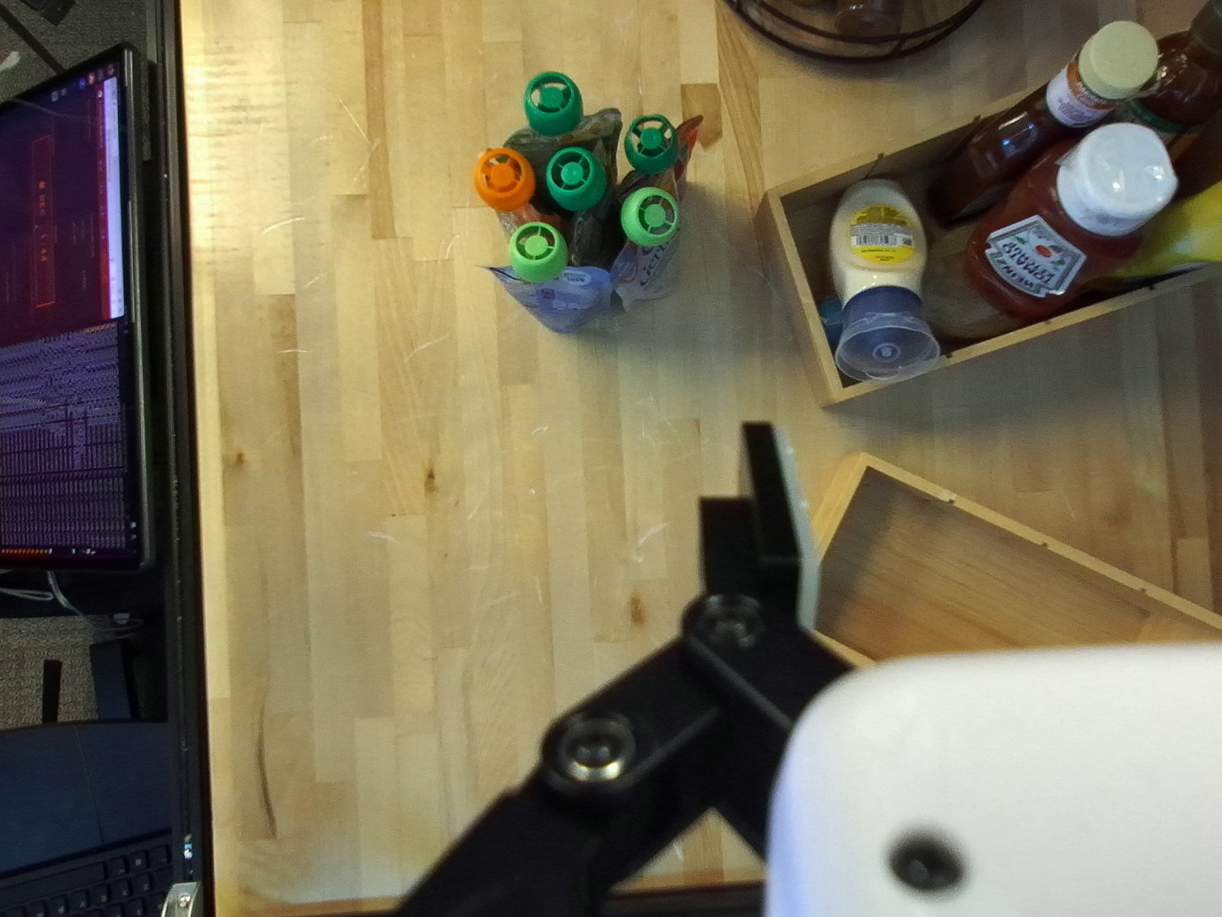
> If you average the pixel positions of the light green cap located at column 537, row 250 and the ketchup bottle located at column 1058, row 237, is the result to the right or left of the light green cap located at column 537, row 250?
right
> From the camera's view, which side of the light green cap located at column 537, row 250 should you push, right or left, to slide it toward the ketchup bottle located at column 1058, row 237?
left
